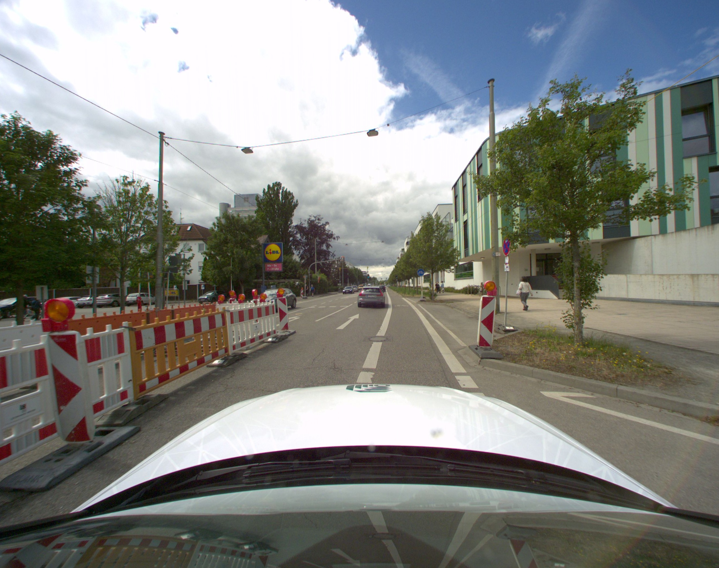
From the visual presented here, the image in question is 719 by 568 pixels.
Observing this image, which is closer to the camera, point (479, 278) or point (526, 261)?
point (526, 261)

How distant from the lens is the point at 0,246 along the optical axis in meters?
9.40

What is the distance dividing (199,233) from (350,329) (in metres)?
39.7

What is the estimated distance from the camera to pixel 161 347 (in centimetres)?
392

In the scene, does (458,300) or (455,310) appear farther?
(458,300)

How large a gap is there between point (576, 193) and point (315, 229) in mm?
65545

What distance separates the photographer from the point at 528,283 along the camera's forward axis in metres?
12.2

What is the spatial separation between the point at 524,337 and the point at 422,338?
243 centimetres

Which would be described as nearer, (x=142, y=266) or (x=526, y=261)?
(x=142, y=266)

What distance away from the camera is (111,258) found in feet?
46.9

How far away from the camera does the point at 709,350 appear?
15.8 ft

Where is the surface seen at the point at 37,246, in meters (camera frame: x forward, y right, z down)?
(9.96, -12.10, -1.32)

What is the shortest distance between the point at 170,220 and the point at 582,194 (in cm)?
1940

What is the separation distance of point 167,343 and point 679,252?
20.4m

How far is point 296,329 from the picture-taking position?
908 centimetres

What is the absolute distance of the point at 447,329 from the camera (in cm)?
873

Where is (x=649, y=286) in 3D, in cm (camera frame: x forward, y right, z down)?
(1285, 1360, 22)

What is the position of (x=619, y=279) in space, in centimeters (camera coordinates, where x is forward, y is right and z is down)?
(1448, 1372, -18)

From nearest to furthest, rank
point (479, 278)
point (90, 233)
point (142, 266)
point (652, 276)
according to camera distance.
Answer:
point (90, 233), point (652, 276), point (142, 266), point (479, 278)

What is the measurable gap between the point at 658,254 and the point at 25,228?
95.2ft

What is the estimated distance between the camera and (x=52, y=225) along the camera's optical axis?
11.6 meters

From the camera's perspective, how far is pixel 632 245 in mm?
15446

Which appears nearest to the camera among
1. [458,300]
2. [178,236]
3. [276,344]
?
[276,344]
